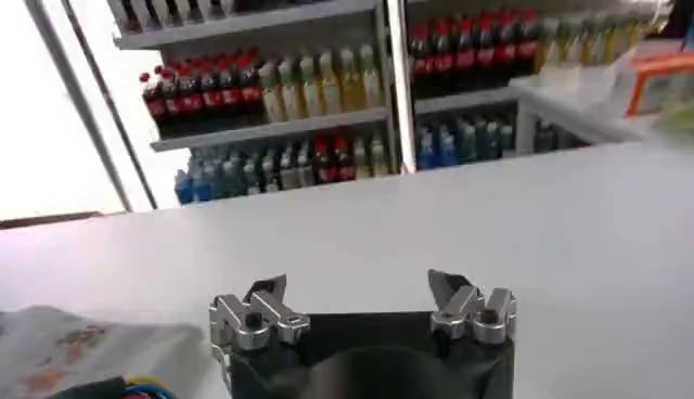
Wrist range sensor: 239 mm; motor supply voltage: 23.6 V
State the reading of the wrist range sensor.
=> 239 mm
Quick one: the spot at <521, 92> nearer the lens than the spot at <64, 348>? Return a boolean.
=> False
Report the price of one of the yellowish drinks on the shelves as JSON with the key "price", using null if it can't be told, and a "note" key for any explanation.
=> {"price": null, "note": "The price can't be told from the photo."}
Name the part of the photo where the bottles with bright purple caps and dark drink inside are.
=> Their caps are red, not purple; they're on the background shelves.
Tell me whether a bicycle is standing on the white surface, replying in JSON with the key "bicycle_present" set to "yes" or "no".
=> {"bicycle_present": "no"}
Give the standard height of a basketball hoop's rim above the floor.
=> 10 feet (about 3.05 m)
